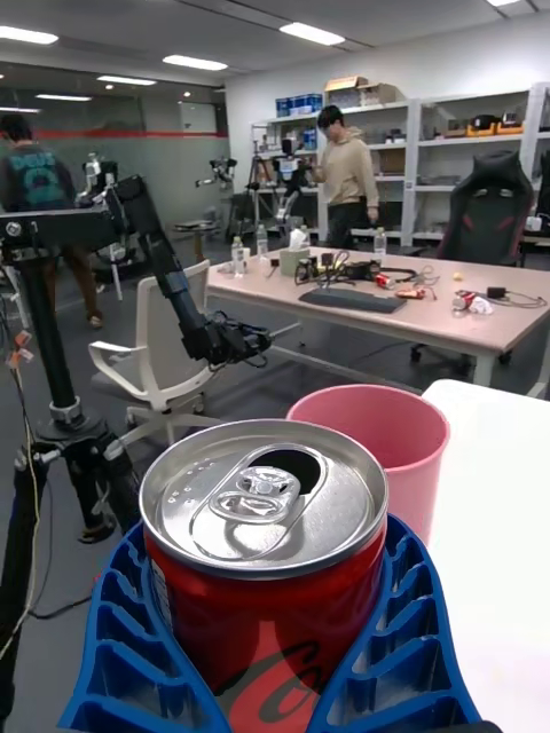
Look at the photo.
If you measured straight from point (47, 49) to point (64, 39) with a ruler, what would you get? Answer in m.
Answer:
About 0.476 m
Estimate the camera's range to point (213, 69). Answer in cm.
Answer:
About 685.6 cm
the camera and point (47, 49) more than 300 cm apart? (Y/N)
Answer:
Y
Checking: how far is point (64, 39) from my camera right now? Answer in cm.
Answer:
About 535.9 cm
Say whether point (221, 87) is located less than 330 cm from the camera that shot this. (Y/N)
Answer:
N
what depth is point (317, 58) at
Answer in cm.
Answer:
About 669.2 cm
